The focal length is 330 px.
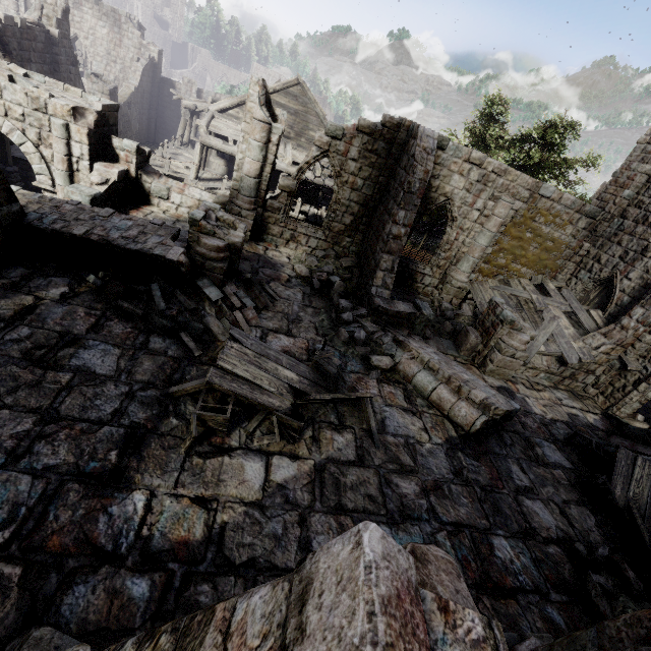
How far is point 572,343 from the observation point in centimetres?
1241

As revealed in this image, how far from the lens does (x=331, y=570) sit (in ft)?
3.60

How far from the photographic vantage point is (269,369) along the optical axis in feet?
22.5

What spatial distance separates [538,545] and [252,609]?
7610 millimetres

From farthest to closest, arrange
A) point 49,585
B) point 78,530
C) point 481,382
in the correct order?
point 481,382 → point 78,530 → point 49,585

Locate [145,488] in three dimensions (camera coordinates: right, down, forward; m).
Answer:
(-2.65, 2.41, 4.81)

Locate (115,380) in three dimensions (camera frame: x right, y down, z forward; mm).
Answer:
(-3927, 1037, 6086)

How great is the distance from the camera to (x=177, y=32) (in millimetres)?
75875

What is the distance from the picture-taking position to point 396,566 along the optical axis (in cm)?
111

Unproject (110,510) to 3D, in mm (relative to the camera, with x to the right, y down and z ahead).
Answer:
(-2938, 2521, 4445)

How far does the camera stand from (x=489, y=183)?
43.1 ft

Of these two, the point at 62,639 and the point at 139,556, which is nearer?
the point at 62,639

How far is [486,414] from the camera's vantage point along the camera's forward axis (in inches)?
317

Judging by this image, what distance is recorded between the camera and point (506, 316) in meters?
10.7

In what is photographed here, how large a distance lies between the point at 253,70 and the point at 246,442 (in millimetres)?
87533

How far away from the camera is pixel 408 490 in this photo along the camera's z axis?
6.42m

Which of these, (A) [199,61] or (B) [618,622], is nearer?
(B) [618,622]

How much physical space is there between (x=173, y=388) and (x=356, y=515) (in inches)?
159

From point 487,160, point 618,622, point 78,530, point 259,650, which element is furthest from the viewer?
point 487,160

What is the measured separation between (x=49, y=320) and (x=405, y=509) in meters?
8.02

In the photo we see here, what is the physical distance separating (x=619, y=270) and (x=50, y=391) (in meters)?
18.6

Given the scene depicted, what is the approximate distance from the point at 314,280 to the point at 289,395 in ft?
19.1

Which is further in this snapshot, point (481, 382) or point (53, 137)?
point (53, 137)
